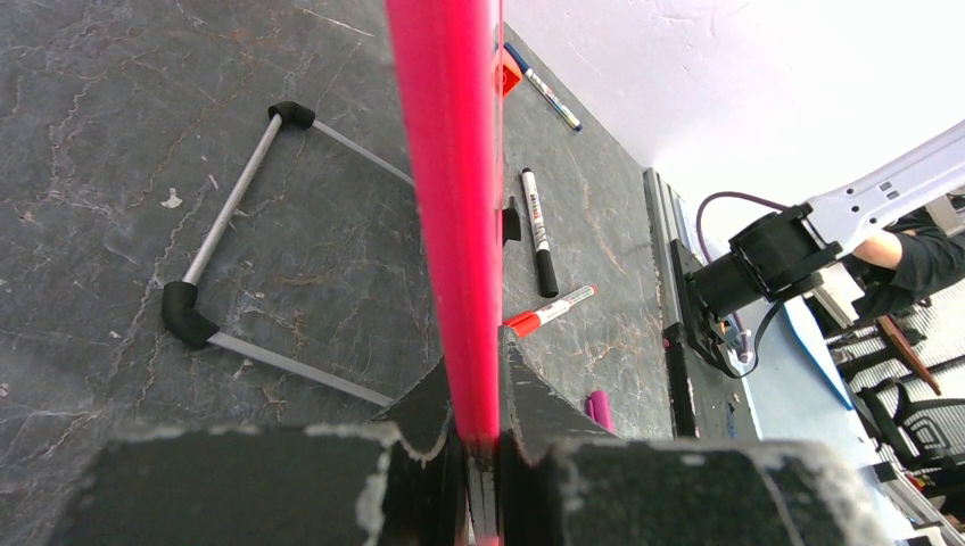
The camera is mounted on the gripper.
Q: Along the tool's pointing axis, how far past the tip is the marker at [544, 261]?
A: Looks like 167mm.
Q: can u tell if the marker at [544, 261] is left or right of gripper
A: Right, no doubt.
